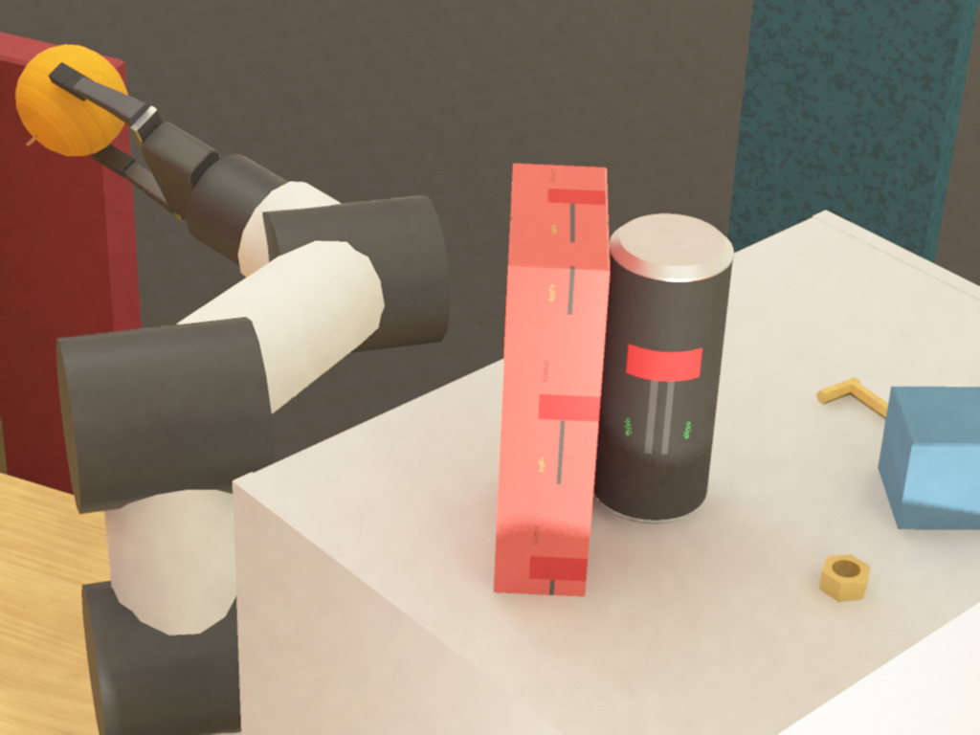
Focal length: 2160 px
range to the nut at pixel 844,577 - 92.8 centimetres
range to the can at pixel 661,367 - 92.2 centimetres
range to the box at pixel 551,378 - 86.6 centimetres
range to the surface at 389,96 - 377.8 centimetres
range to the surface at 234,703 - 127.4 centimetres
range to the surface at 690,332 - 91.4 centimetres
